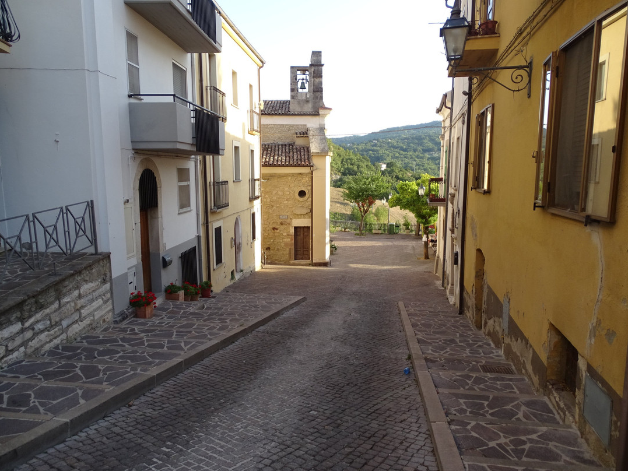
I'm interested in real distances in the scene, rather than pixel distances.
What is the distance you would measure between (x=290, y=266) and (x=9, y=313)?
1954cm

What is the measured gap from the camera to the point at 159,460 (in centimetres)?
422

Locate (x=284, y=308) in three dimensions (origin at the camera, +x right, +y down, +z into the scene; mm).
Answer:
(-726, 1770, 11054)

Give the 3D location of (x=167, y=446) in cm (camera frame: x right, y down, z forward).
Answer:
(-144, 208, 445)

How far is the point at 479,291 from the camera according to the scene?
979 centimetres

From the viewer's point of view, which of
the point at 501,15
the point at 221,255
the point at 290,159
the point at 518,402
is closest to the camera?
the point at 518,402

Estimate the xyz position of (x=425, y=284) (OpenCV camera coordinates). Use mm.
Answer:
(4339, 1920, 17675)

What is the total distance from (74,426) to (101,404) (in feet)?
1.32

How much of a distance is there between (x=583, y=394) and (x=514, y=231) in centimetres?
295

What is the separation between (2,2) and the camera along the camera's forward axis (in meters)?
6.56

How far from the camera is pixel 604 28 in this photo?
3816mm

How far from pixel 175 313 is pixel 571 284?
24.4 ft

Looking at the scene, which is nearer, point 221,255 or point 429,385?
point 429,385

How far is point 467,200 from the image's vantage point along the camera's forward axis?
1157cm

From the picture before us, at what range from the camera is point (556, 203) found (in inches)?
191

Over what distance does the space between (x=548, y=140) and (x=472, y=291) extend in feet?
18.5

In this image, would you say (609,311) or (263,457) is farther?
(263,457)

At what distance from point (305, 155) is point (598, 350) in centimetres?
2261

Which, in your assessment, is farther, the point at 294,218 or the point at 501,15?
the point at 294,218

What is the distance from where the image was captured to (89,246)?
7692 millimetres

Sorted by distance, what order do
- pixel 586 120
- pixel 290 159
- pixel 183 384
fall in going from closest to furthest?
pixel 586 120 < pixel 183 384 < pixel 290 159

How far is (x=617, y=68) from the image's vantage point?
359 cm

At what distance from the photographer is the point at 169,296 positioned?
34.6 feet
